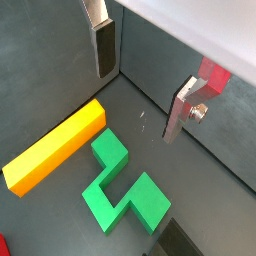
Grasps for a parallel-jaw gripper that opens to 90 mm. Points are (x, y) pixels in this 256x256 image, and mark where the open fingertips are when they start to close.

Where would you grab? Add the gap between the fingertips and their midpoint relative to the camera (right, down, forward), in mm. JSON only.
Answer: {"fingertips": [[89, 223], [111, 196]], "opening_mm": 50, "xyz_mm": [-42, 104, 271]}

